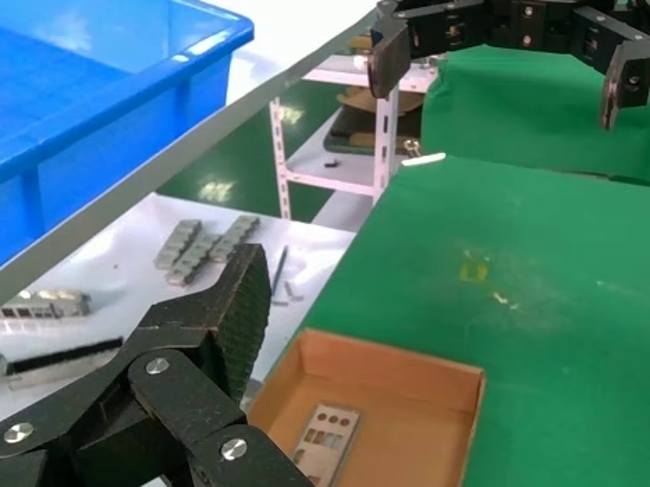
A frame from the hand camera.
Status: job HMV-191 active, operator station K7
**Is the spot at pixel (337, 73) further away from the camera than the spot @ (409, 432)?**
Yes

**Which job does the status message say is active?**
The active job is HMV-191.

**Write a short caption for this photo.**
Black gripper jaws beside a green work surface, with an open brown box holding a perforated metal piece.

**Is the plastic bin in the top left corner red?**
No, it's blue.

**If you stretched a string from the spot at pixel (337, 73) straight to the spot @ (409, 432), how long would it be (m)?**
Just about 1.229 m.

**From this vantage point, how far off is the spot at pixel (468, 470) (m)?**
Looks like 0.513 m.

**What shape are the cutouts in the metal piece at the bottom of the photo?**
Some of the cutouts are round and others are rectangular.

